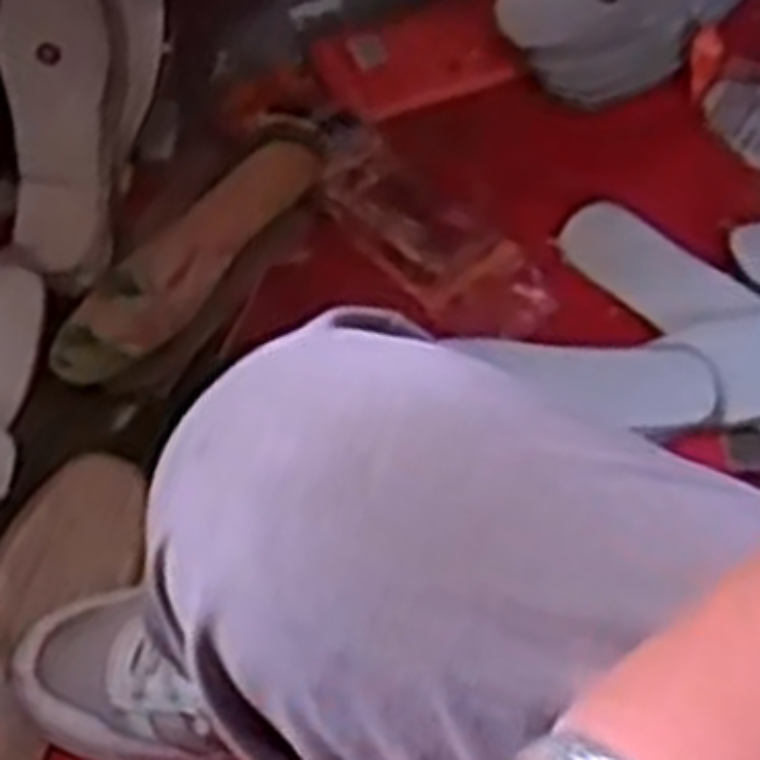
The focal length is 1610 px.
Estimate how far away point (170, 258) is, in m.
1.011
